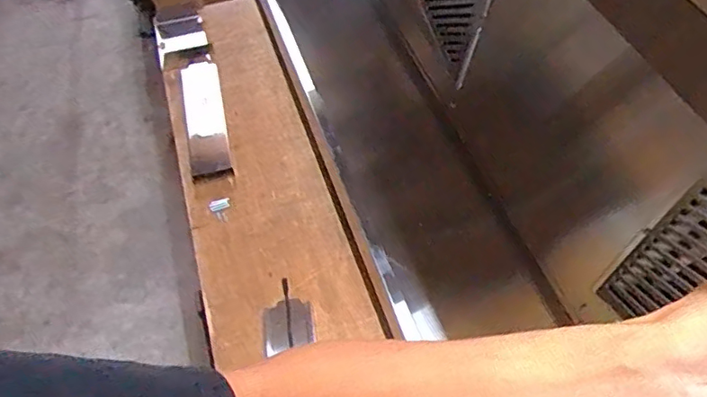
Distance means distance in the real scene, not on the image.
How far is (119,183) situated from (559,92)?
141.4 centimetres

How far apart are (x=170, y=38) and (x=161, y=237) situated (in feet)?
2.319

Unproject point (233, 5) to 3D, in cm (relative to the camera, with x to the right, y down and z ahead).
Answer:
(-26.7, -42.9, 126.7)

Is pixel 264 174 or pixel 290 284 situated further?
pixel 264 174

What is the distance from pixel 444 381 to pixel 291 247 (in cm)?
59.0

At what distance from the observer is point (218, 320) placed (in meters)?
0.868

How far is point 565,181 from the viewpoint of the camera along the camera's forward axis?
1496mm

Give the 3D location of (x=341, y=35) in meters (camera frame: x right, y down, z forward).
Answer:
(-0.036, -0.488, 1.703)

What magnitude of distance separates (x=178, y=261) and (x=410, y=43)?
0.953m

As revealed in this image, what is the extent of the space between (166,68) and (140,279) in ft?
2.597

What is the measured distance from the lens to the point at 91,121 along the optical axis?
2.103m

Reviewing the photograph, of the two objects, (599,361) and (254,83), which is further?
(254,83)

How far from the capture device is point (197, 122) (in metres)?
1.082

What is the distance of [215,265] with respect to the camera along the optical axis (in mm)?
902

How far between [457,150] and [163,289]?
96.0 centimetres

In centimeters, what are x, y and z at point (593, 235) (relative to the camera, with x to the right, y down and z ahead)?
(63.4, 9.9, 150.8)

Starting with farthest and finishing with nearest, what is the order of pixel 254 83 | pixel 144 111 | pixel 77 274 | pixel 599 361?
pixel 144 111, pixel 77 274, pixel 254 83, pixel 599 361

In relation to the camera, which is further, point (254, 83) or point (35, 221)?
point (35, 221)

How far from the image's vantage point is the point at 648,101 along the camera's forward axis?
1.412m

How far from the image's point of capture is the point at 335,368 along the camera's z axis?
1.196 ft

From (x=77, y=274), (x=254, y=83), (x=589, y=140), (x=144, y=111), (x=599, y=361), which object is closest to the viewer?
(x=599, y=361)

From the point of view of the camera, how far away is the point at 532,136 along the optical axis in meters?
1.453

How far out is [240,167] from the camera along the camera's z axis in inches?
40.26
